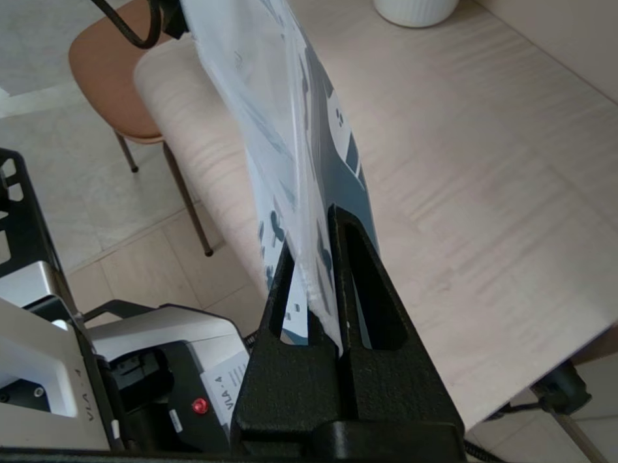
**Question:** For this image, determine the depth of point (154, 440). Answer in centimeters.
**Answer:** 76.6

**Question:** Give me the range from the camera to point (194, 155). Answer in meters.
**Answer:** 0.393

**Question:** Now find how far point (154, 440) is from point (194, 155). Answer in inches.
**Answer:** 24.4

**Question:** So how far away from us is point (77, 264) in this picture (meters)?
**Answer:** 1.221

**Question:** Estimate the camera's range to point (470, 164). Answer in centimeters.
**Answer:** 36.1

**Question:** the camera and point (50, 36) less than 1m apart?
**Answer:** Nope

